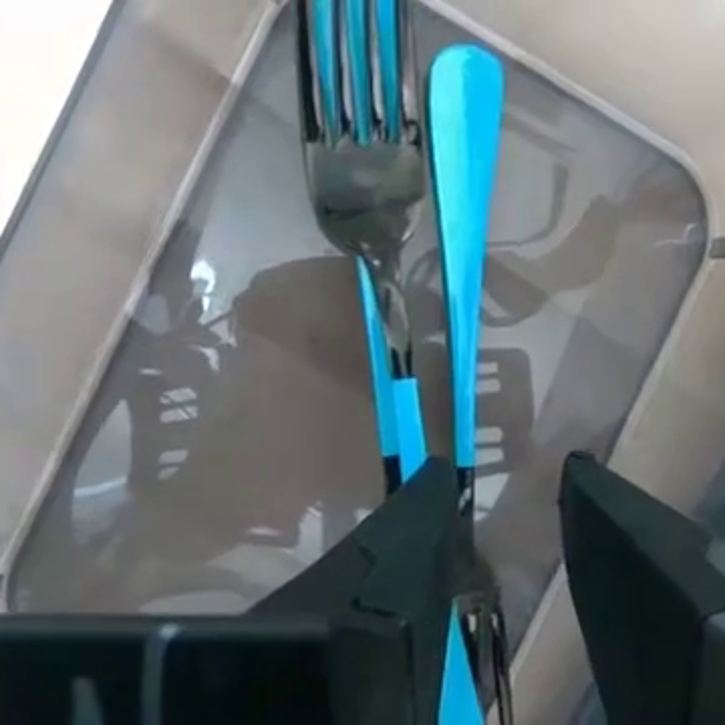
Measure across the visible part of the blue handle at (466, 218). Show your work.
Physical size ≈ 9.4 cm
Edge pixels: (466, 47), (466, 468)
Apparent size = 468 − 47 = 421 px
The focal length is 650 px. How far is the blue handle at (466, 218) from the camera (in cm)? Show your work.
Depth = focal length × physical size / apparent size = 650 × 9.4 / 421 = 14.5 cm
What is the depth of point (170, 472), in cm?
14.9
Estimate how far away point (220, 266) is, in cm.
14.7
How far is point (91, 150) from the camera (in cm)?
14.0
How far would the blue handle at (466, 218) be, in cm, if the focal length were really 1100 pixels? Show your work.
Depth = focal length × physical size / apparent size = 1100 × 9.4 / 421 = 24.6 cm
